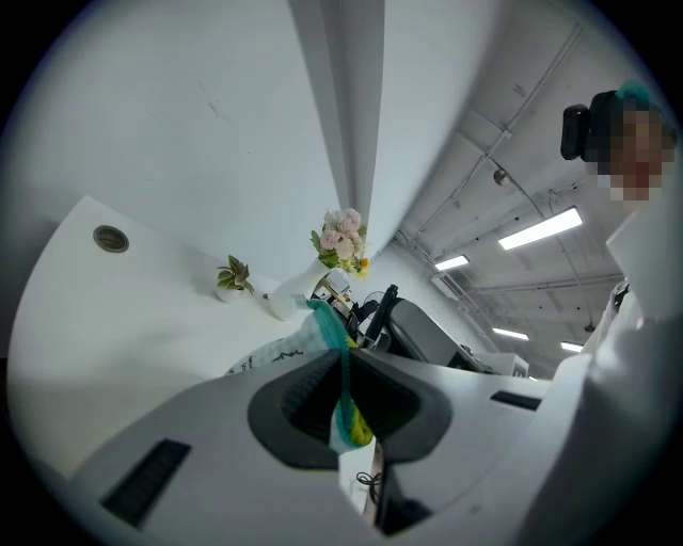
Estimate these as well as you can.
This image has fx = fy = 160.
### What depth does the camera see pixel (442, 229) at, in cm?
330.0 centimeters

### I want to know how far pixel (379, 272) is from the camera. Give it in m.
5.081 meters

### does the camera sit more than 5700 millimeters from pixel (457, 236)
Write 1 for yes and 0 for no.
0

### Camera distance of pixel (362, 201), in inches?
45.3 inches

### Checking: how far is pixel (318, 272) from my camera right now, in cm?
44.3 centimeters

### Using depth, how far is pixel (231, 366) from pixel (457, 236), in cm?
404.9 centimeters

